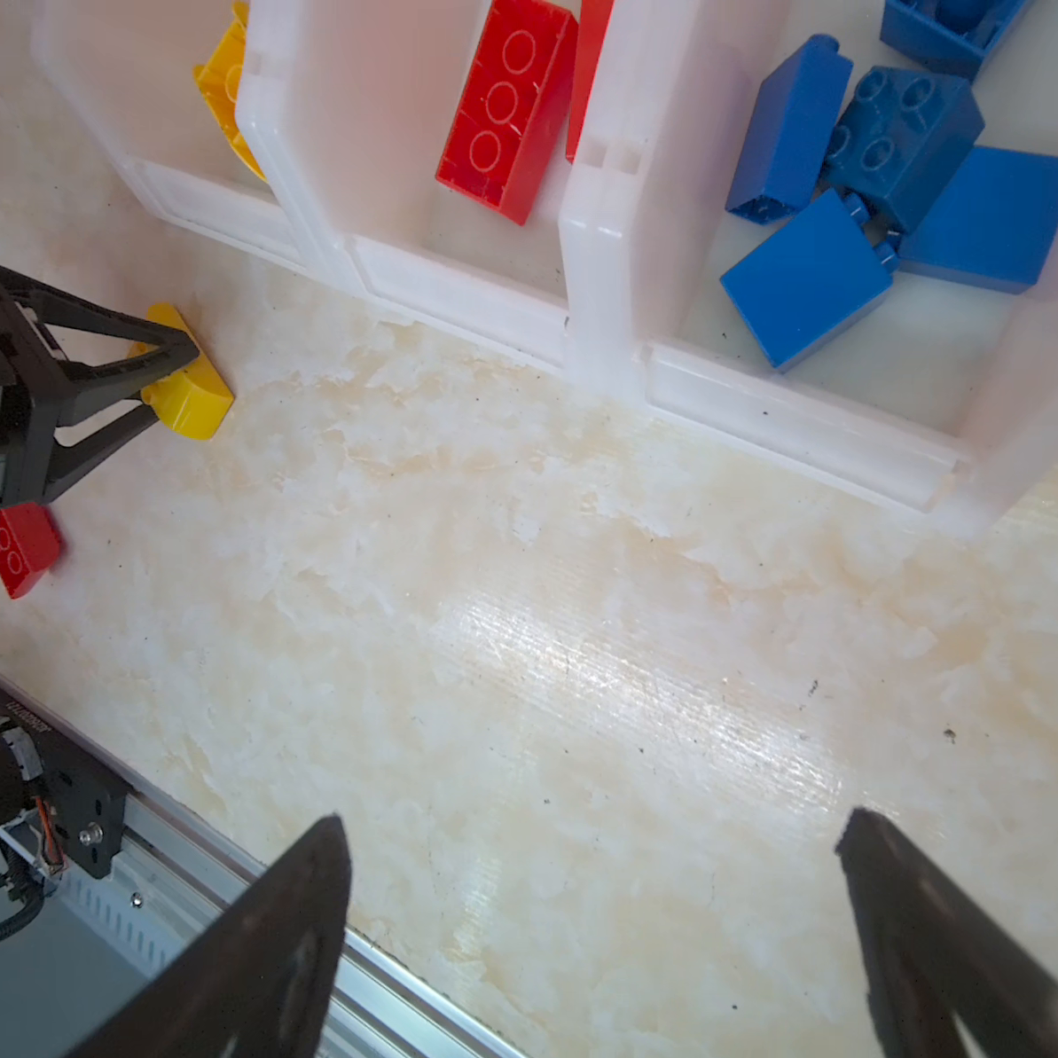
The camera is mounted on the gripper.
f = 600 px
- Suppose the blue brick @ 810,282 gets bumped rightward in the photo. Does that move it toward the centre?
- No.
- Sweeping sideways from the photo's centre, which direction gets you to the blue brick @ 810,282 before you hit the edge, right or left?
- Right.
